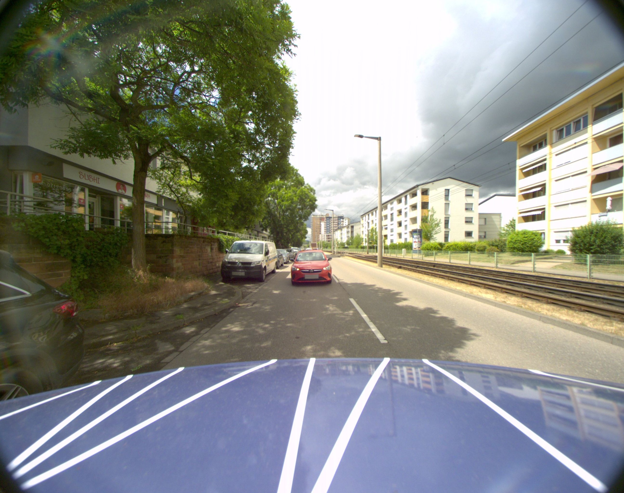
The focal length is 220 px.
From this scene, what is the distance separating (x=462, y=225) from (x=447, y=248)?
17972 millimetres

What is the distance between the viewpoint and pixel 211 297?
268 inches

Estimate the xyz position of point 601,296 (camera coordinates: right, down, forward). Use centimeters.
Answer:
(960, 160, 729)

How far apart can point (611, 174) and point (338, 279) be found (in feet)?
87.2

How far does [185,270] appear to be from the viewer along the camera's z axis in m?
8.48

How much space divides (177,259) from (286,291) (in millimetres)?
4126

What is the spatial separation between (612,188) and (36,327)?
31.3 meters

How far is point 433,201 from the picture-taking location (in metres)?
42.5

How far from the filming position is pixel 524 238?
68.5ft

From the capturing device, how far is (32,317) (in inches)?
74.0

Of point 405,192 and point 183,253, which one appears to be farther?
point 405,192

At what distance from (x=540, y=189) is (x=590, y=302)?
2495 centimetres

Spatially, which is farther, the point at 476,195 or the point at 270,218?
the point at 476,195

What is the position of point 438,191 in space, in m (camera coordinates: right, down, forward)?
(24.42, -11.02, 42.54)

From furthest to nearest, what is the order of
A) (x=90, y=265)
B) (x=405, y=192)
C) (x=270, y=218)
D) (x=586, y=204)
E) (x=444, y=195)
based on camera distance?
(x=405, y=192) > (x=444, y=195) > (x=270, y=218) > (x=586, y=204) > (x=90, y=265)

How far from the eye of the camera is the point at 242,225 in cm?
793

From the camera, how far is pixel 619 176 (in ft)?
59.8

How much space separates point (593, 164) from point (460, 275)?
19486 mm

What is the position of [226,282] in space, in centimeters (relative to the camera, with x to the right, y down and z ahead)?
(-395, 155, 1000)

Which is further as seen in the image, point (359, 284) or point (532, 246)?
point (532, 246)

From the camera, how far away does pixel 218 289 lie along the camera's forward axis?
8.15 meters

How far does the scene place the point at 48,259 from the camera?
3.98 m

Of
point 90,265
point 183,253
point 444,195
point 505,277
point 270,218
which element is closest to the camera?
point 90,265
